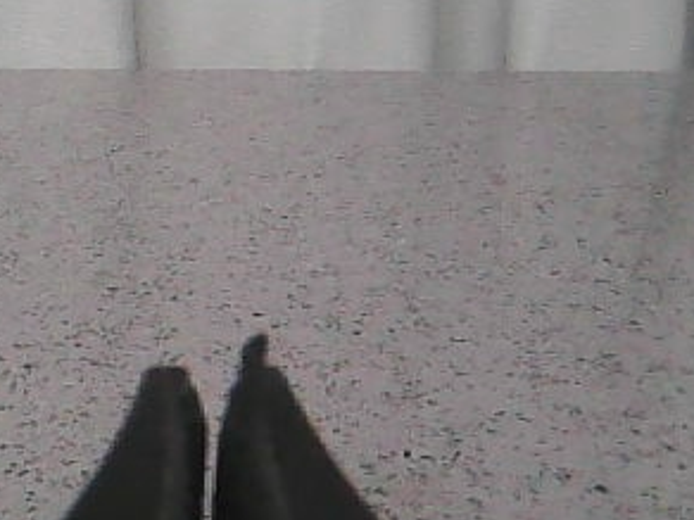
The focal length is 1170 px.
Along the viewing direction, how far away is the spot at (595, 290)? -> 39.8cm.
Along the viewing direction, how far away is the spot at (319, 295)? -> 38.3cm.
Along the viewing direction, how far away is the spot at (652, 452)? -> 31.6cm.
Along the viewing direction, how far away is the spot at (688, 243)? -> 43.7cm.
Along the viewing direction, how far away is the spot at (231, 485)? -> 9.6cm.
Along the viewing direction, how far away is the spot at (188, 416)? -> 10.1cm.
